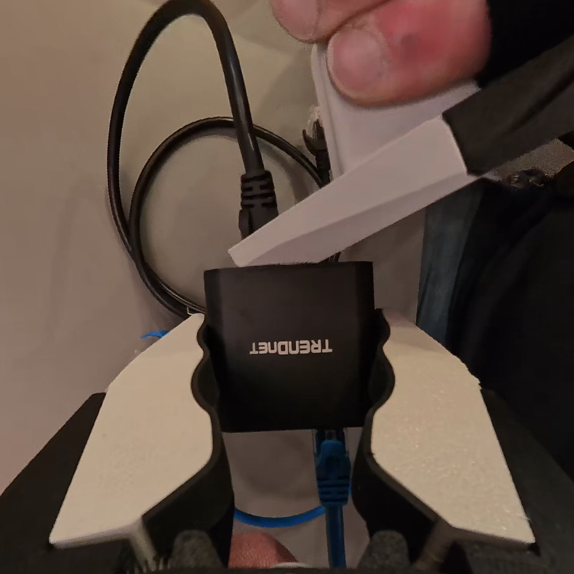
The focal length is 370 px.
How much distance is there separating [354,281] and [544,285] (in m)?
0.226

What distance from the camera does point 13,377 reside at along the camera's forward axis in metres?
0.204

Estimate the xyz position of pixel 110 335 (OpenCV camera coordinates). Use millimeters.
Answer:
(-106, 33, 224)

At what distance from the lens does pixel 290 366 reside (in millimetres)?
111

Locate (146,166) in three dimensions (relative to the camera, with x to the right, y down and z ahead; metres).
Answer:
(-0.082, -0.066, 0.233)

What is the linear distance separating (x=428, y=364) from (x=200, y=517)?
0.216ft

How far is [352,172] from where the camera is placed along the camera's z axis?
0.092 m

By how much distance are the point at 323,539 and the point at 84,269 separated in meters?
0.257

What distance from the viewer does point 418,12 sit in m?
0.082

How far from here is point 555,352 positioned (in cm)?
24.7

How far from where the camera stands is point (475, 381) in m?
0.088

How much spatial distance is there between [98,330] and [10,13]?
171 mm

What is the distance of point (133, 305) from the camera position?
0.755 feet

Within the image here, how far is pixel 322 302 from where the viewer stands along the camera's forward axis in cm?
11.1

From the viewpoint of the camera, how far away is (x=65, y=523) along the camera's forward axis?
0.057 metres

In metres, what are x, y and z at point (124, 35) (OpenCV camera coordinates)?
(-0.094, -0.140, 0.243)

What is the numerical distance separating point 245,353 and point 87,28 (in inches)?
8.91
